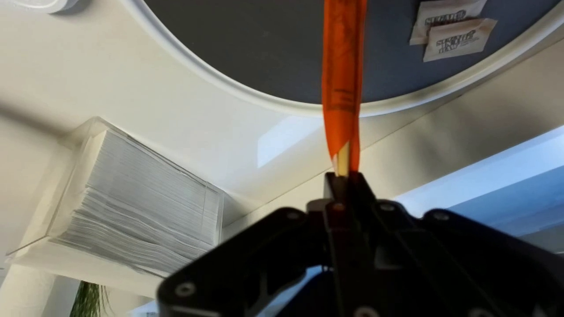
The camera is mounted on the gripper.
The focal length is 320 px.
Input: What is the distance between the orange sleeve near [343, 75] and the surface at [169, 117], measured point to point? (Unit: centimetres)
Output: 36.0 centimetres
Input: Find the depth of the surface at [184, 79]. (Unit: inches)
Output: 15.8 inches
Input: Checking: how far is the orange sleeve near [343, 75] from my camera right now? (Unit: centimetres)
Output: 14.8 centimetres
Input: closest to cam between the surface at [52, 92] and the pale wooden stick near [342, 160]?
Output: the pale wooden stick near [342, 160]
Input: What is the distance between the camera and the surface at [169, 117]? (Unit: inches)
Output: 17.9 inches
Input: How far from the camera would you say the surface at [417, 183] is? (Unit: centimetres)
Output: 44.3 centimetres
